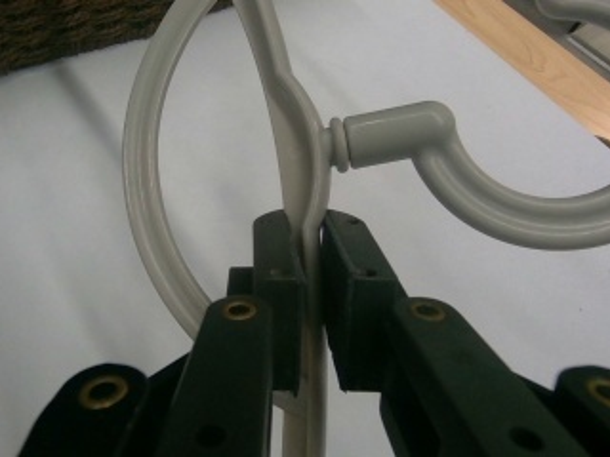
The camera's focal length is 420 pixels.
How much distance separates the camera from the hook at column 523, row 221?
94 millimeters
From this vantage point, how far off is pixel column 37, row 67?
265 millimeters
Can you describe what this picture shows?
A dark gripper is closed around a smooth grey piece with curved arms, above a white surface with a brown woven item and some light wood at the edges.
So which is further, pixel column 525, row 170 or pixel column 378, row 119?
pixel column 525, row 170
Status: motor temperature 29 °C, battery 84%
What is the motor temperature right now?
The motor temperature is 29 °C.
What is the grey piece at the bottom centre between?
The two dark gripper jaws
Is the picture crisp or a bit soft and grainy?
A bit soft and grainy
